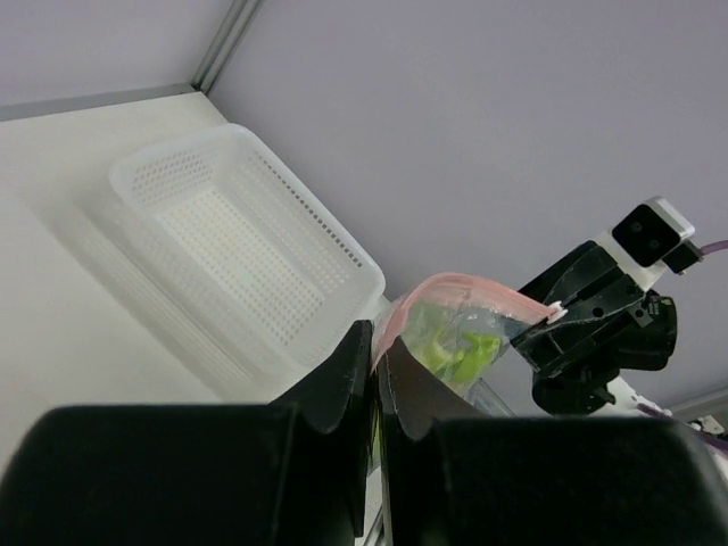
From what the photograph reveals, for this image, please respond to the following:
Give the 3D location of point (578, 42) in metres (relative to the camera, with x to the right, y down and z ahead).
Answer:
(0.290, -0.321, 0.612)

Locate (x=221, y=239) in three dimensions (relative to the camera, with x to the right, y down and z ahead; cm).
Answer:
(-22.8, -5.2, 68.0)

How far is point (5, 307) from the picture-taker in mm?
450

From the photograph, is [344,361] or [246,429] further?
[344,361]

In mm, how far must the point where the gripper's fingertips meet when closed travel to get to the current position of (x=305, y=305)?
581

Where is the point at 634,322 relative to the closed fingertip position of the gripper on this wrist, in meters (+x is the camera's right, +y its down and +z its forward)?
(0.207, 0.019, 0.197)

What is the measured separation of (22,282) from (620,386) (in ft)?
2.140

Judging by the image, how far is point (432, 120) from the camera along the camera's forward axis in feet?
2.411

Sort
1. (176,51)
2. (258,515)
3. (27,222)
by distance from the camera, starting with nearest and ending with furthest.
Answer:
(258,515) → (27,222) → (176,51)

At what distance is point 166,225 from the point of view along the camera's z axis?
63.0cm

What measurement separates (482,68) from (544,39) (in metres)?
0.092

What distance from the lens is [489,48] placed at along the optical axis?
65.7cm

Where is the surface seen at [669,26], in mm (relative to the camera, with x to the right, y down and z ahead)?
(387, -319, 567)

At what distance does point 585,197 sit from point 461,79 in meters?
0.268

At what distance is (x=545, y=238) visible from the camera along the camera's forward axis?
745mm

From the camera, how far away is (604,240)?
1.171 feet

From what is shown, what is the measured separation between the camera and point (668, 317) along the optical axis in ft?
1.235

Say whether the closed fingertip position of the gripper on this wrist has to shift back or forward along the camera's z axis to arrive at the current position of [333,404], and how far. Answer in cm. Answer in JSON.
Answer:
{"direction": "back", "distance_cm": 7.0}

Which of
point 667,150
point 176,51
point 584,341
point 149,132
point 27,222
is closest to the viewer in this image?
point 584,341

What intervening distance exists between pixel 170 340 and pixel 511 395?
677 mm

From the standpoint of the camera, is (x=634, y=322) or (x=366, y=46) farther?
(x=366, y=46)

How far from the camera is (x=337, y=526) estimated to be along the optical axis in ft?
0.201

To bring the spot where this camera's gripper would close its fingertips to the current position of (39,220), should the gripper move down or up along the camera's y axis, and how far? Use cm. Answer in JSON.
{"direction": "up", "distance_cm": 8.2}

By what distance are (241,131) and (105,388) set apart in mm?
410

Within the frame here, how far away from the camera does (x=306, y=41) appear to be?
762mm

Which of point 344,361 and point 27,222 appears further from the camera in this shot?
point 27,222

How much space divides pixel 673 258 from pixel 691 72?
0.398 metres
